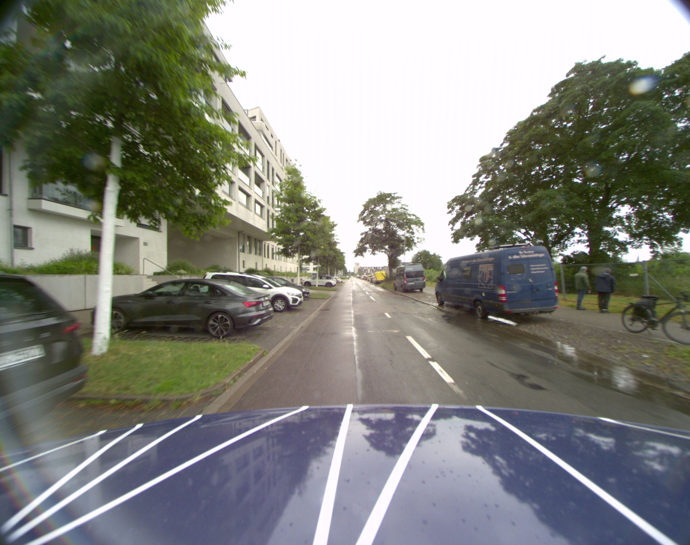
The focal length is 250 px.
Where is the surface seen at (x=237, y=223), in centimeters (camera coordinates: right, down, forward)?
(-1034, -470, 2463)

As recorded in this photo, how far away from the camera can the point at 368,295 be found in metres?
22.4

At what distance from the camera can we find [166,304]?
20.3ft

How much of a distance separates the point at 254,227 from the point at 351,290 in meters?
12.3

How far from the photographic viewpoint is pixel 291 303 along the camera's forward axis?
35.8 feet

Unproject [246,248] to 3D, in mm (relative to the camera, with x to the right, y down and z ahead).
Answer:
(-12102, -2862, 31325)

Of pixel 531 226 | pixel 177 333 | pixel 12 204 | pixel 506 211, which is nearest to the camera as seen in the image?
pixel 177 333

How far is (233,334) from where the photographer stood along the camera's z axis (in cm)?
614

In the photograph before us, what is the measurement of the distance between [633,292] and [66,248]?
3169cm

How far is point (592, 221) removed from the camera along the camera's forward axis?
52.0 feet

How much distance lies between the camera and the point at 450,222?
80.2 ft

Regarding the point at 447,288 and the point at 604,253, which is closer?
the point at 447,288

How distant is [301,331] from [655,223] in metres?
22.8

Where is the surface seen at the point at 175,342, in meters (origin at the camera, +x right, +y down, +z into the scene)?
(-4.19, 1.75, 6.27)

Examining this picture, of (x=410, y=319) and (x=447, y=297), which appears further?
(x=447, y=297)

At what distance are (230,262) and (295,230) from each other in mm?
13648

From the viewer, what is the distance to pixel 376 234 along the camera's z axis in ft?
111

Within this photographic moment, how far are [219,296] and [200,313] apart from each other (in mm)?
590

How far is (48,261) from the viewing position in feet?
34.9

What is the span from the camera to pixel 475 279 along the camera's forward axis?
9854 mm

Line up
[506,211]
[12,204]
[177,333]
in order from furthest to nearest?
[506,211] → [12,204] → [177,333]

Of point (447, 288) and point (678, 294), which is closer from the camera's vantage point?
point (447, 288)

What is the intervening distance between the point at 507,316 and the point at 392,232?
2582 centimetres
